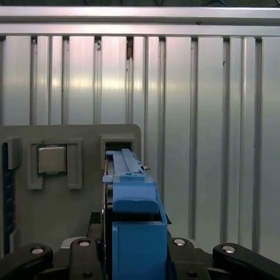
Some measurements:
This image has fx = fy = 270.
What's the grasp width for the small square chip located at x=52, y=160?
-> 1.3 inches
